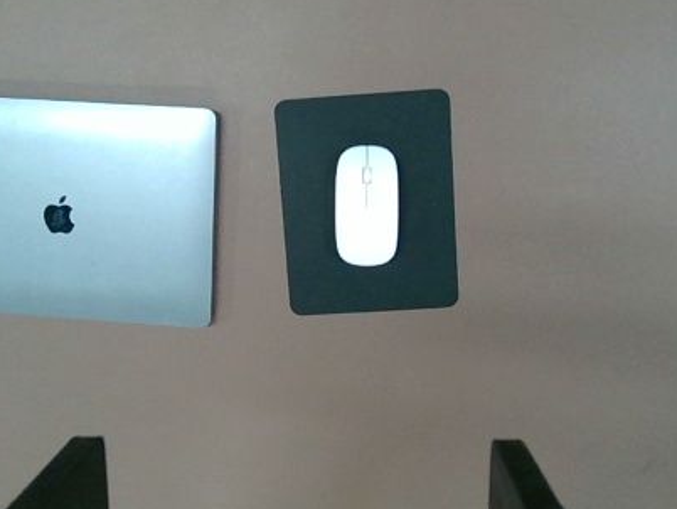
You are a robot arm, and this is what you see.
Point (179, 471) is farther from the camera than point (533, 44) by 9.1 centimetres.
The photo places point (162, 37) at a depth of 60.2 centimetres.
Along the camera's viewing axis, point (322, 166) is 61.7 centimetres out.
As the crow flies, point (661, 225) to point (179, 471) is 53.9 centimetres.
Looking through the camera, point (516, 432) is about 66.2 centimetres away.
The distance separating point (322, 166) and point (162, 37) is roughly 19.2 centimetres.
